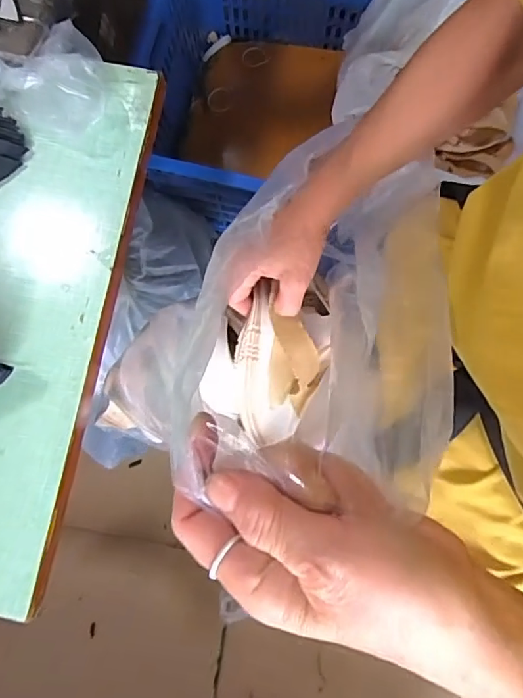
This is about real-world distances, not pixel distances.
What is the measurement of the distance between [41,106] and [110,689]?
1196mm

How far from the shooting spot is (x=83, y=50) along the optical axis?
18.37 inches

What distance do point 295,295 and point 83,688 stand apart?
1.134 metres

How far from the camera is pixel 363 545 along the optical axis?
197 mm

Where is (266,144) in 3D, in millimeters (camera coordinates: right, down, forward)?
(8, -415, 939)

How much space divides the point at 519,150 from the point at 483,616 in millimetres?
690

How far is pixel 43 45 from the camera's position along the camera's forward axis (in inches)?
17.65

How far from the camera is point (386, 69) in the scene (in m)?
0.674

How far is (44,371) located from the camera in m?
0.482

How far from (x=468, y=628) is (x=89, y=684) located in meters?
1.243

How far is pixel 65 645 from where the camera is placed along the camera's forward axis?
1206 millimetres

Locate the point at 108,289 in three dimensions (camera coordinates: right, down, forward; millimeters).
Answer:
(-156, -67, 503)

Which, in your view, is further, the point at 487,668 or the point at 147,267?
the point at 147,267

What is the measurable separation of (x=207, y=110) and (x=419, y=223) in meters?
0.635

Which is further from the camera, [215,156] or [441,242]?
[215,156]

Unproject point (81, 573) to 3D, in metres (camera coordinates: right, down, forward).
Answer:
(-0.392, 0.456, 1.206)

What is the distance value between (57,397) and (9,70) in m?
0.318

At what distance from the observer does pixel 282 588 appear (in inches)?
8.05

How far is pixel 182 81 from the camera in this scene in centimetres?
80.2

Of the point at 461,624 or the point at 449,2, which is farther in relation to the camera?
the point at 449,2

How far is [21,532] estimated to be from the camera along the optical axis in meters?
0.478

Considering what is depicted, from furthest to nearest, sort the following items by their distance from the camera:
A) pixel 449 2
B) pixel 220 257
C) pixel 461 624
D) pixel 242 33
pixel 242 33
pixel 449 2
pixel 220 257
pixel 461 624

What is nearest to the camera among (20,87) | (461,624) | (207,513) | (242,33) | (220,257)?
(461,624)
